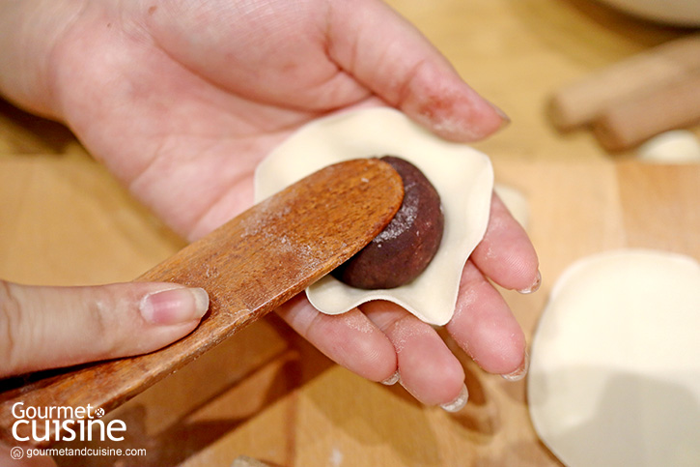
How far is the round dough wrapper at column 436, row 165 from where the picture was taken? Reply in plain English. The z-distance from the camera to the round dough wrapper at column 436, row 165 is 17.2 cm.
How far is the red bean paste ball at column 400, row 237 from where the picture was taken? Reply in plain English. The z-distance from the camera to the red bean paste ball at column 400, row 237 is 15.2 cm.
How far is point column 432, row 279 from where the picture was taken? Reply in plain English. The z-distance from the camera to point column 432, row 279 is 15.8 cm.
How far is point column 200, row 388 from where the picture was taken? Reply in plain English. The z-distance from the camera to point column 200, row 388 is 16.7 cm.
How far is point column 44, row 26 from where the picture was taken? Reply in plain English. The z-distance from the camera to point column 44, row 26 is 18.2 cm.
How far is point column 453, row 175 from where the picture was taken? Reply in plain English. The z-distance from the camera to point column 453, row 175 is 16.9 cm.
